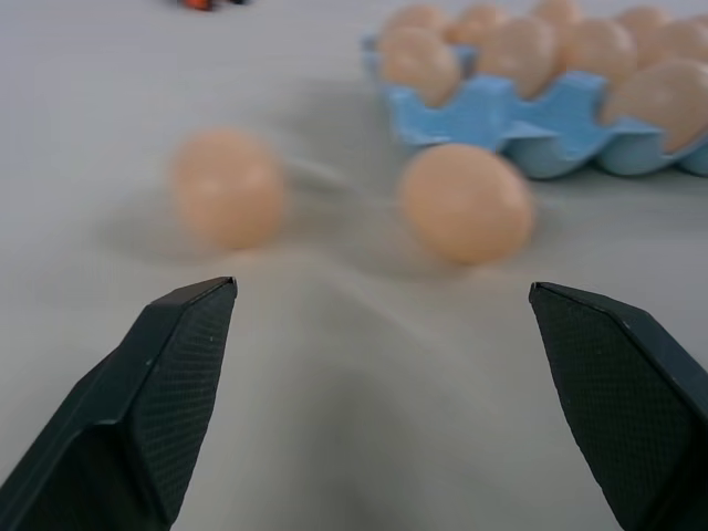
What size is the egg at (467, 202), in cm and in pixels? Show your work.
Actual span ≈ 4.4 cm
Edges: (404, 216), (527, 190)
Apparent span = √((527 − 404)² + (216 − 190)²) = 126 px
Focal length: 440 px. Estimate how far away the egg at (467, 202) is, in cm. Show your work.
Distance = focal length × actual span / apparent span = 440 × 4.4 / 126 = 15.4 cm
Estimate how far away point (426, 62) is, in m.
0.204
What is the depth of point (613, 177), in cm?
20.7
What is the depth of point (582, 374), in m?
0.080
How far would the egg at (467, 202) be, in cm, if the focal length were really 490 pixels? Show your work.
Distance = focal length × actual span / apparent span = 490 × 4.4 / 126 = 17.1 cm
